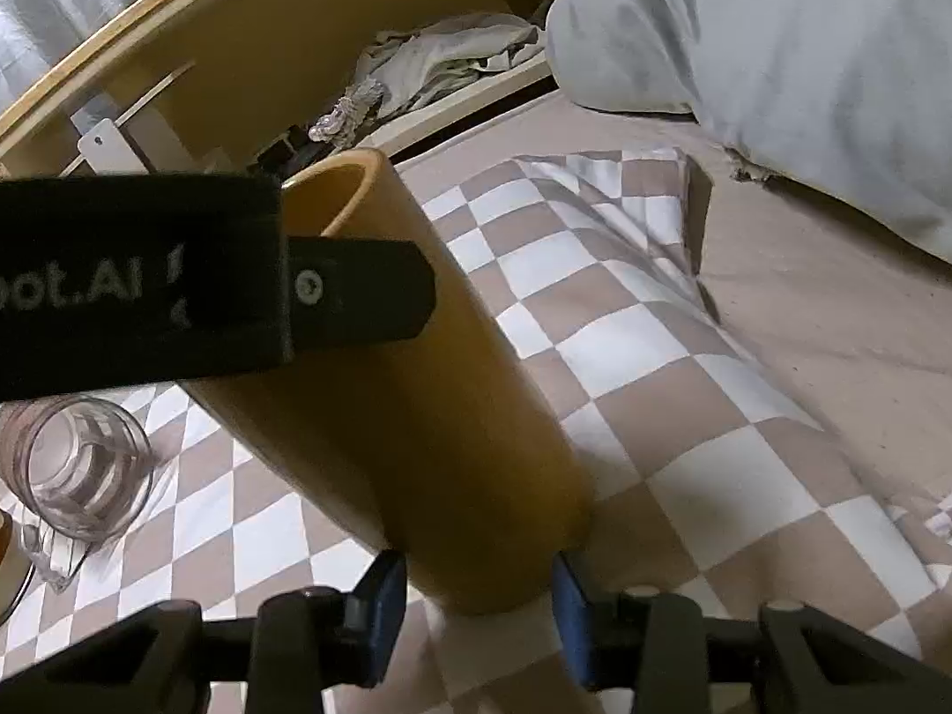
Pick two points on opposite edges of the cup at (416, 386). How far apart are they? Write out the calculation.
True size ≈ 5.5 cm
Opposite edges: (314, 503), (485, 308)
Size in pixels = √((485 − 314)² + (503 − 308)²) = 259 px
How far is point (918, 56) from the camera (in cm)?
21.4
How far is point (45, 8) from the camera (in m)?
0.688
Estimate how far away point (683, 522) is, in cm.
18.1
